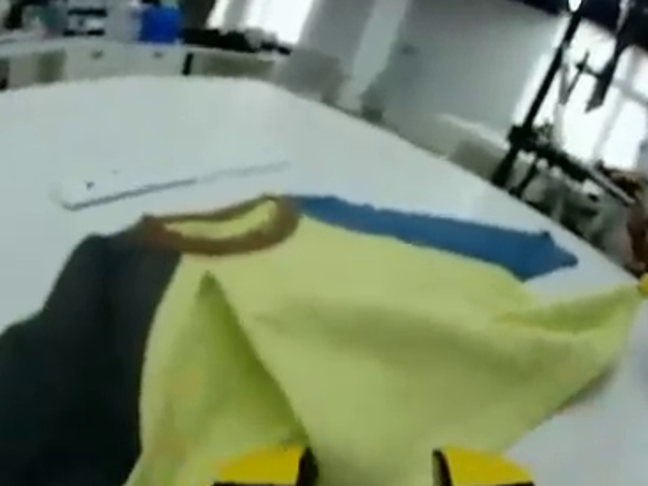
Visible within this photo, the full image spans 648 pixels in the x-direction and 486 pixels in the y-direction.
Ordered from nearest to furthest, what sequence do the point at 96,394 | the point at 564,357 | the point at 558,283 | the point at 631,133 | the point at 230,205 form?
the point at 96,394, the point at 564,357, the point at 230,205, the point at 558,283, the point at 631,133

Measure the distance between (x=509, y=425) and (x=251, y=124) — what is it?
1.755 ft

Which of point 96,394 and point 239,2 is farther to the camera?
point 239,2

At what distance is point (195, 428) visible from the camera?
0.418ft

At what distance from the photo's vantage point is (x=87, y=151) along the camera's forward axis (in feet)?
1.114

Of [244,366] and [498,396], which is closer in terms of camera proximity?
[244,366]

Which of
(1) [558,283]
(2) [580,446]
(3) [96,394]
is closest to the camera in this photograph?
(3) [96,394]

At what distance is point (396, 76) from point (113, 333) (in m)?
4.871

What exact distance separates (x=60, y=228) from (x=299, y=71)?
2433 millimetres

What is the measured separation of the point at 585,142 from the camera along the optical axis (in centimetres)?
348.9

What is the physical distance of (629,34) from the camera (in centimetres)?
64.3

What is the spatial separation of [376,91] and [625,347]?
14.311 feet

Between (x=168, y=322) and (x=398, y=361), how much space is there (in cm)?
11.8

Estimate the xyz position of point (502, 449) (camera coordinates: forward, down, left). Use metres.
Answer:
(0.156, 0.106, -0.091)

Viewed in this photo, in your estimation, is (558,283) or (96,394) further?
(558,283)

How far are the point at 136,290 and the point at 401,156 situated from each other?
571 millimetres

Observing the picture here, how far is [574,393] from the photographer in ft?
0.676

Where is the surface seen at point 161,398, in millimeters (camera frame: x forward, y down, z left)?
(136, 62, 70)

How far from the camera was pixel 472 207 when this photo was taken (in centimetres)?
52.4

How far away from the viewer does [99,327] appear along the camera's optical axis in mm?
154

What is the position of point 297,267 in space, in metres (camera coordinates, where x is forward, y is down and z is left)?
(0.247, 0.016, 0.017)

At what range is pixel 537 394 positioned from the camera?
191 millimetres

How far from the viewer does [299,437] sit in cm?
13.6
